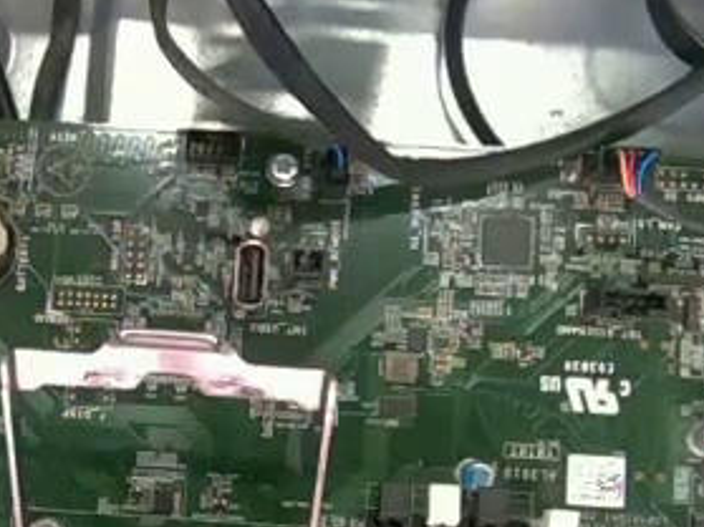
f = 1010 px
How far do you reckon pixel (594, 41) is from pixel (642, 515) in centimetres? Leave out the unit. 11.5
camera to pixel (594, 41) distance pls
Answer in centimetres. Leave out the unit. 26.2
How far from the camera would you say pixel (642, 515) is in centimetres? Leave out the unit. 22.9
If you measured from the camera, would pixel (238, 288) or pixel (235, 71) be closer? pixel (238, 288)
Estimate depth: pixel (94, 412). Answer in centimetres. Leave out the unit. 21.8
How far does pixel (642, 223) lie from the point of view of this shot in centimetres? Leave out the unit. 24.2
In this picture, how far from the camera is pixel (230, 46) in centimetres? Leave out the unit. 25.3
